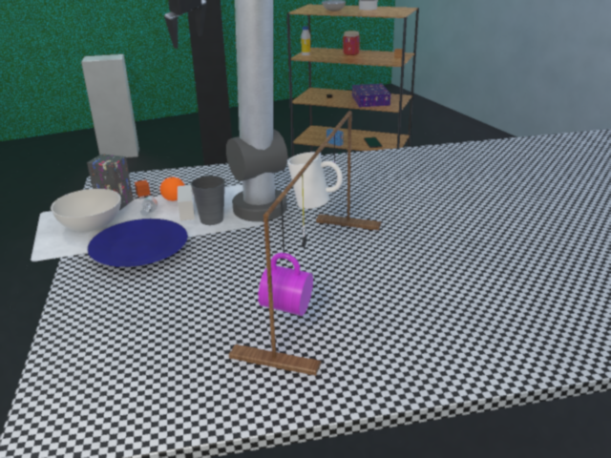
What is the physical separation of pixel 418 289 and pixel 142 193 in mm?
836

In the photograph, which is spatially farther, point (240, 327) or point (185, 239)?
point (185, 239)

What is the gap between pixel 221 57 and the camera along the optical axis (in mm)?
3241

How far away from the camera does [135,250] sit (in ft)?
4.513

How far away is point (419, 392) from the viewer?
96.0 centimetres

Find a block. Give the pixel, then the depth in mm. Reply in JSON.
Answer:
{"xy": [185, 202], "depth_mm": 1491}

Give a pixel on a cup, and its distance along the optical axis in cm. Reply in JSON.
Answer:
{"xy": [209, 198], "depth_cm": 144.1}

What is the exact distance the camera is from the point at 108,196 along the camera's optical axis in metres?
1.540

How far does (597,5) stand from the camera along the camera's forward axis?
356.7cm

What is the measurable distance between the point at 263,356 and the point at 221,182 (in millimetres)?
589

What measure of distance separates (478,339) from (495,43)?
3.859 m

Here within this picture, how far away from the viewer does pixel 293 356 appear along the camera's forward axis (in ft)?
3.368

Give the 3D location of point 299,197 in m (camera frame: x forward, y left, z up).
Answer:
(1.168, 0.012, 0.061)

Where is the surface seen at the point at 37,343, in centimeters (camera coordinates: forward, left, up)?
(109.0, 49.3, -21.2)

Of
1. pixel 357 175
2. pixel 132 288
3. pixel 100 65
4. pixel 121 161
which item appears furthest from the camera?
pixel 100 65

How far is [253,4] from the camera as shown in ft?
4.088

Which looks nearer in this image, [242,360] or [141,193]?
[242,360]

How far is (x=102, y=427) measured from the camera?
90.9cm

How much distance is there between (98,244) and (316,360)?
0.649 m
